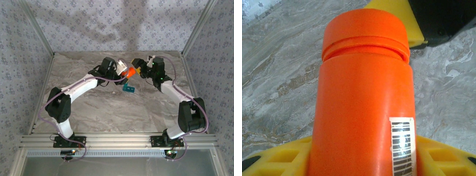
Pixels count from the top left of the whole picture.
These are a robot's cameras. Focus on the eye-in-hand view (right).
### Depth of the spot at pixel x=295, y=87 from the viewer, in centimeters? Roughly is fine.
30

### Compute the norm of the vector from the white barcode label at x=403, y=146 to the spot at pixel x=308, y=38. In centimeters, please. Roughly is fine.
37

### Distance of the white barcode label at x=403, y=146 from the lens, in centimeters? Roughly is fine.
6

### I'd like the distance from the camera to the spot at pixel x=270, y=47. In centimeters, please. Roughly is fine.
34

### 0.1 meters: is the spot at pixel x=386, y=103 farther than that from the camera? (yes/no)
No

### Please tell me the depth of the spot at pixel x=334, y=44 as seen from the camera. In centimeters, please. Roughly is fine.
7

